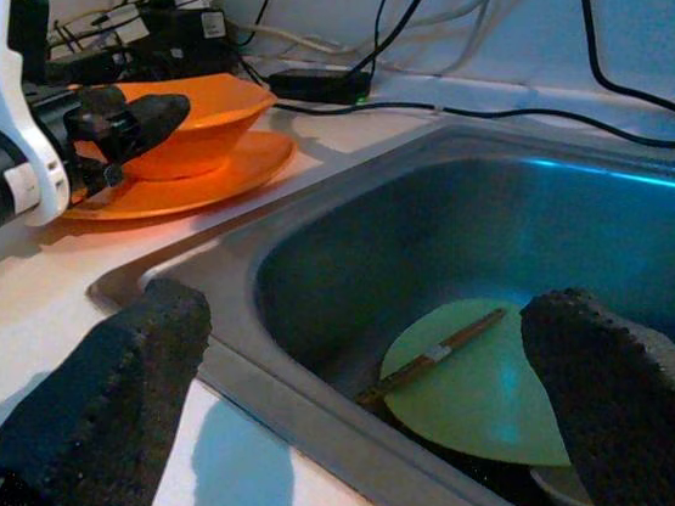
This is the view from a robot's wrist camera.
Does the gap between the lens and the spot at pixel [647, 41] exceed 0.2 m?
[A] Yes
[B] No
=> A
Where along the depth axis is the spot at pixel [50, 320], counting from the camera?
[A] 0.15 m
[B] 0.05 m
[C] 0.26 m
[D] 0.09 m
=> C
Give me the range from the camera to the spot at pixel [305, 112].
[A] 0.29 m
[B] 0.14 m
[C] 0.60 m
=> C
